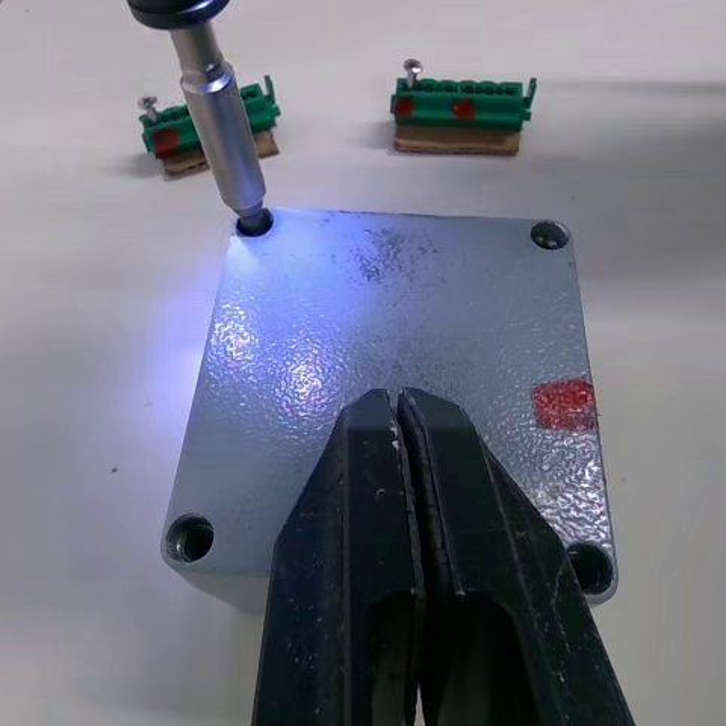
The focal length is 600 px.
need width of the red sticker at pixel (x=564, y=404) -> That'd be about 1.1 centimetres.
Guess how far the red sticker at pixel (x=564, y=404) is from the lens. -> Roughly 10.4 centimetres from the viewpoint.
